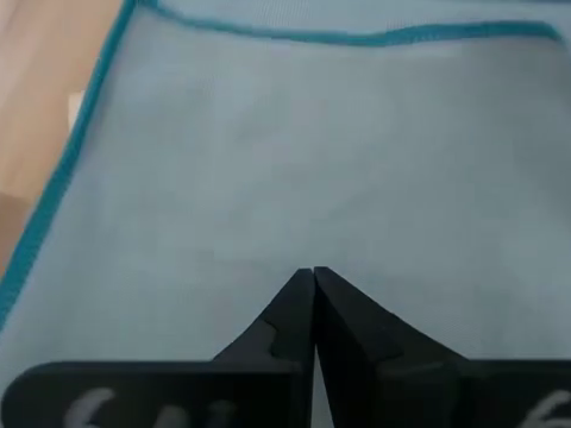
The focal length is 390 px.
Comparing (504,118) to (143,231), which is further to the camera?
(504,118)

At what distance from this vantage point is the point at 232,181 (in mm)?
129

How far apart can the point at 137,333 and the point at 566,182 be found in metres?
0.145

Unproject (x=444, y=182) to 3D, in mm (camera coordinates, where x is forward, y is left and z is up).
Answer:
(130, -53, 11)

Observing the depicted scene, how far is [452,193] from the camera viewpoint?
0.128m

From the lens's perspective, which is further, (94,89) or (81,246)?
(94,89)

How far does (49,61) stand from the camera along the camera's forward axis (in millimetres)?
154

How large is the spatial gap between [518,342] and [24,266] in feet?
0.486

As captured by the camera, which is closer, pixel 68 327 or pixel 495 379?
pixel 495 379

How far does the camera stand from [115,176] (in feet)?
0.427

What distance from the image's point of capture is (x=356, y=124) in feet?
0.460

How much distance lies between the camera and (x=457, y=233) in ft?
0.401

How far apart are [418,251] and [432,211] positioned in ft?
0.050

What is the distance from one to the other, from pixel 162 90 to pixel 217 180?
0.047m

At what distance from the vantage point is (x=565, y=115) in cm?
14.2

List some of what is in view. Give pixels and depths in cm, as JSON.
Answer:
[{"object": "fabric", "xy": [309, 196], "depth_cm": 12.7}]

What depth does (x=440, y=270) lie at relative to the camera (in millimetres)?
117

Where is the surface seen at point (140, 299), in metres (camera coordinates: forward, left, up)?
(0.112, 0.043, -0.025)
